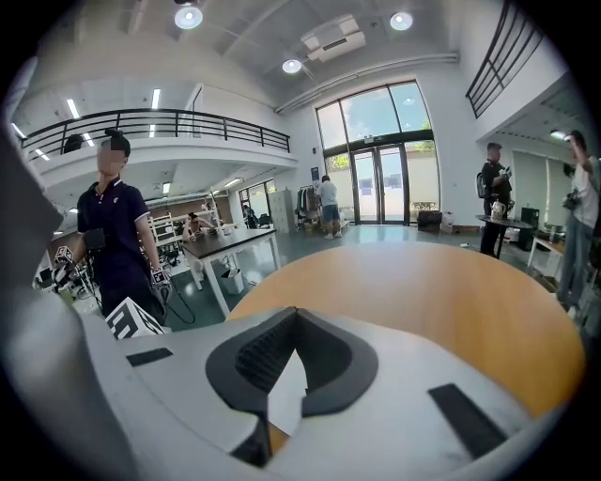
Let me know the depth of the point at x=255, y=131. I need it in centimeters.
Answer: Looks like 327.9 cm.
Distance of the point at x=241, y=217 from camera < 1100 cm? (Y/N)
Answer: Y
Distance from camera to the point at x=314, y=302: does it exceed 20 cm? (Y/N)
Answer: Y
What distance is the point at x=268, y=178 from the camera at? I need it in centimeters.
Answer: I'd estimate 545.0 cm.
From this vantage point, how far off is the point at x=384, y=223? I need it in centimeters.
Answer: 370.2 cm, roughly.
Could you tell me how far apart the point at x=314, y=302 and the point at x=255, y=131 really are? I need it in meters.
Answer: Looks like 4.474 m.
